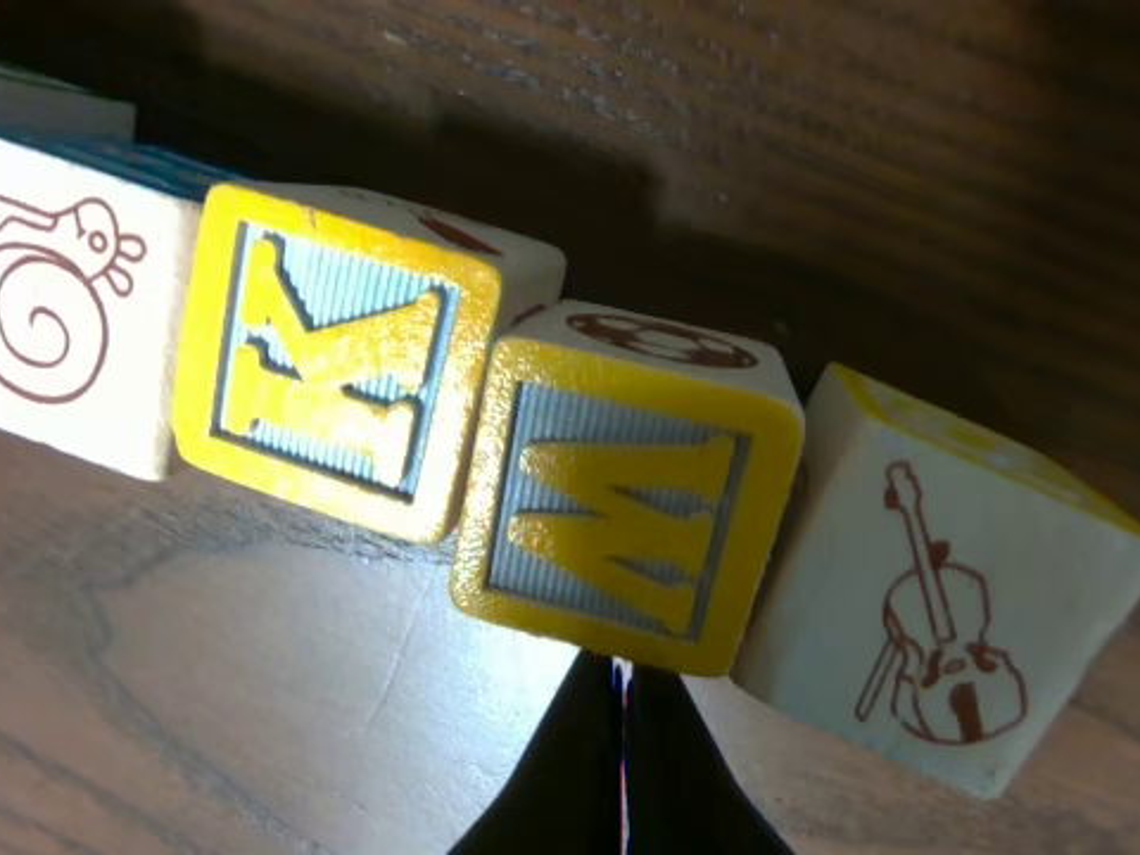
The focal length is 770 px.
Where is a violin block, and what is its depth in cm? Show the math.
Position in the image: (960, 592)
Opposite edges: (786, 528), (1088, 662)
Apparent size = sqrt((1088 - 786)**2 + (662 - 528)**2) = 330 px
Physical size ~ 3.0 cm
Distance from the camera = focal length * physical size / apparent size = 770 * 3.0 / 330 = 7.0 cm
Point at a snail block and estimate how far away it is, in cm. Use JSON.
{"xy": [32, 300], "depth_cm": 7.7}
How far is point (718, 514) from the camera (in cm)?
7.0
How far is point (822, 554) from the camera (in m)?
0.071
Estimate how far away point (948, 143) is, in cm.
8.8
